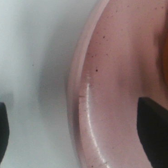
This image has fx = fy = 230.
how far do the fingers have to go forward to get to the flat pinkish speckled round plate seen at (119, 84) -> 1.7 inches
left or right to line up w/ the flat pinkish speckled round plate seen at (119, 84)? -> right
